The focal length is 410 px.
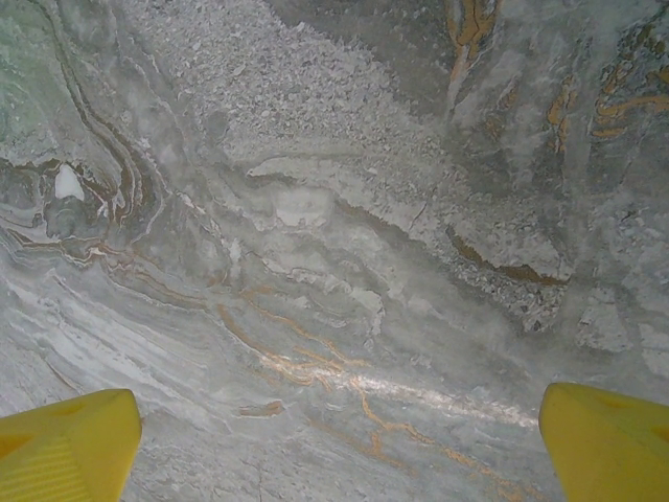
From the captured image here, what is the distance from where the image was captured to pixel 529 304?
0.131m

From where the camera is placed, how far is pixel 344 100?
0.144 m

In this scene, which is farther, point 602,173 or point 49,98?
point 49,98

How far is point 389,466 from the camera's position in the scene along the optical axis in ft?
0.526

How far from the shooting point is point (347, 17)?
0.139 metres

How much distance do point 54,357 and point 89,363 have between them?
2.9cm

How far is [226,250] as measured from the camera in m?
0.174

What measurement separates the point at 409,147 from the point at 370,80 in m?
0.027

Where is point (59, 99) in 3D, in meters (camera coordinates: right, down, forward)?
(-0.136, -0.074, 0.198)

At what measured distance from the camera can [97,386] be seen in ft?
0.727

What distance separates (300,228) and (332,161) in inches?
1.13

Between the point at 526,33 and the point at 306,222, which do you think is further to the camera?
the point at 306,222

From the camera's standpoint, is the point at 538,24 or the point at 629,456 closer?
the point at 629,456

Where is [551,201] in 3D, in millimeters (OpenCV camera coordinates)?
(66, -15, 124)

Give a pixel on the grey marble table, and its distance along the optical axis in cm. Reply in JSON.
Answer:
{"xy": [335, 261], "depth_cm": 15.5}

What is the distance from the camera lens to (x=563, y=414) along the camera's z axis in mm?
86

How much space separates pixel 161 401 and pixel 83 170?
4.76 inches

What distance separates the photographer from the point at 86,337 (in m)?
0.219
